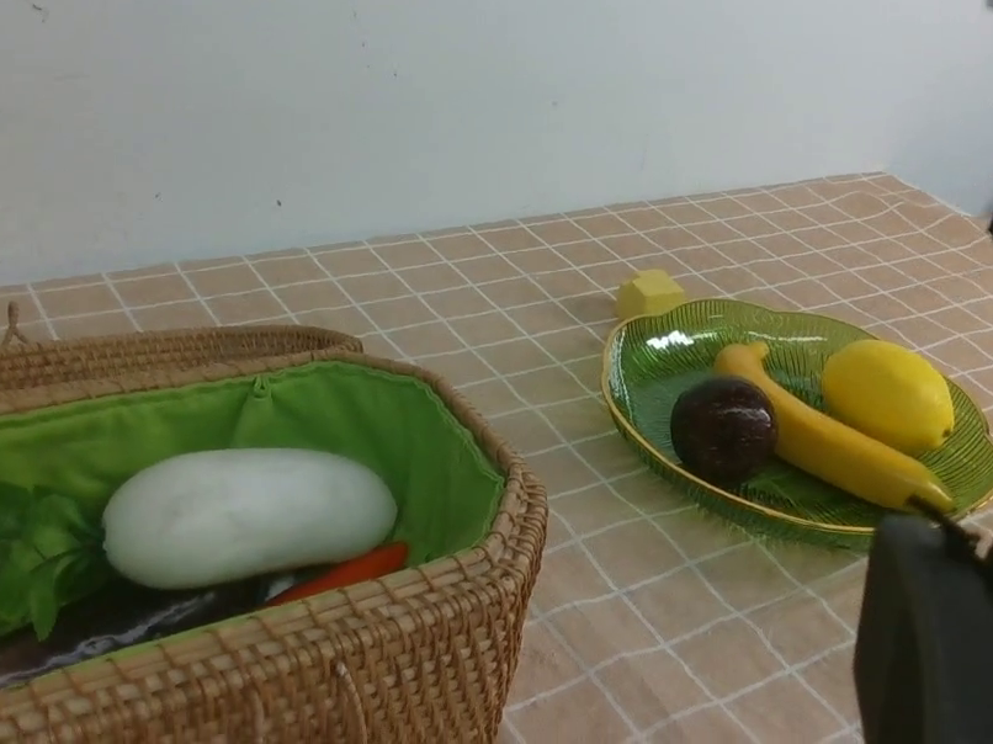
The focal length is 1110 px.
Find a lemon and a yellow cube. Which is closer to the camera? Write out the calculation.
Lemon: pixel (886, 388), depth ≈ 70.6 cm
Yellow cube: pixel (651, 296), depth ≈ 81.3 cm
Depths: 70.6 < 81.3
Closer to the camera: lemon
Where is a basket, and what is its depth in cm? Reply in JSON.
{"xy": [376, 662], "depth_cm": 36.9}
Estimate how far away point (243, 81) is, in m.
0.80
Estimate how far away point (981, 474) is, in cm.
66.7
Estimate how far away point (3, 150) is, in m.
0.73
